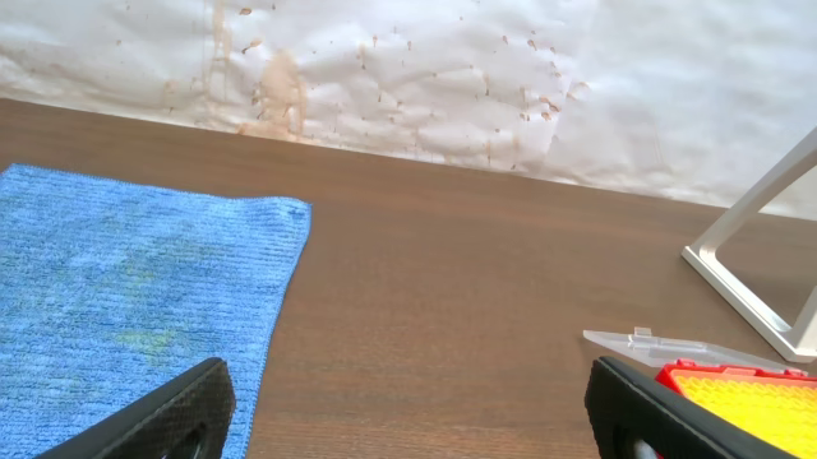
> For the blue cloth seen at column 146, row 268, what's the left/right correction for the gripper?
Roughly 215mm left.
> how far ahead along the gripper direction is the blue cloth
Still 196mm.
